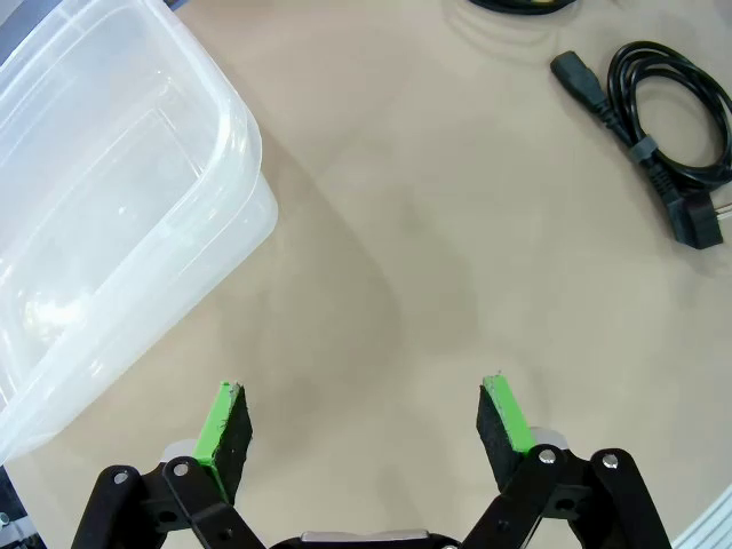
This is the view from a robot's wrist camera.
### Tell me the distance from the viewpoint to pixel <453, 152>.
250mm

### If I'm looking through this camera, how far away is pixel <276, 285>?
254mm

### distance from camera to pixel <327, 367>?
245mm

### Need to know the nearer one: pixel <222, 201> or pixel <693, 421>.
pixel <222, 201>

### the camera and pixel <614, 257> less than 340mm apart? Write 1 for yes and 0 for no.
1

### Find the distance between pixel <614, 257> and pixel <327, 367>.
194mm

### Estimate how far from the lens pixel <173, 302> is.
209mm

### Please compute the straight-line distance between pixel <276, 285> and pixel <173, 302>.
67mm

